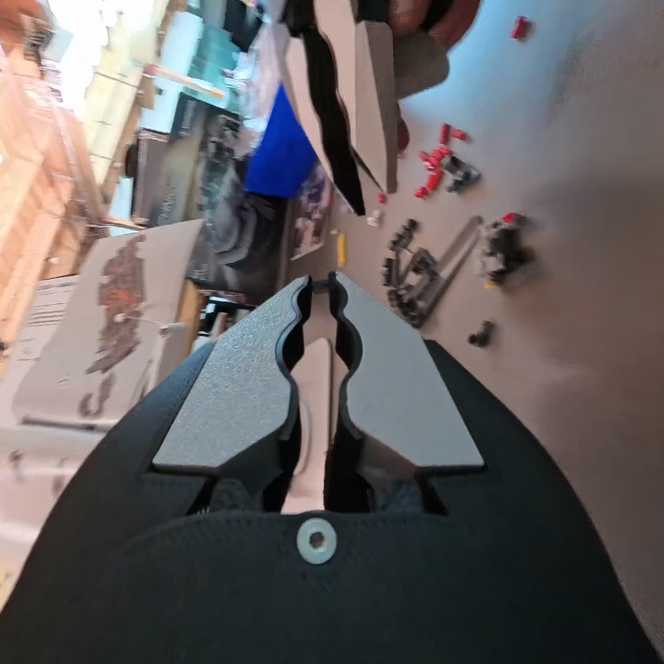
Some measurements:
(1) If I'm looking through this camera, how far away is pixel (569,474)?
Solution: 14.6cm.
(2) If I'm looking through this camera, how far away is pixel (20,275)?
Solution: 473.6cm.
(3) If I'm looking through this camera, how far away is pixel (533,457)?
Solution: 6.8cm.
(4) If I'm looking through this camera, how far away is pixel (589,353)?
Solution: 14.4cm.
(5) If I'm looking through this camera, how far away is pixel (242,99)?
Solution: 59.6cm.
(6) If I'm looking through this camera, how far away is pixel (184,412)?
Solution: 7.4cm.
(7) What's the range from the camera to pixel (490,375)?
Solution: 18.6cm.
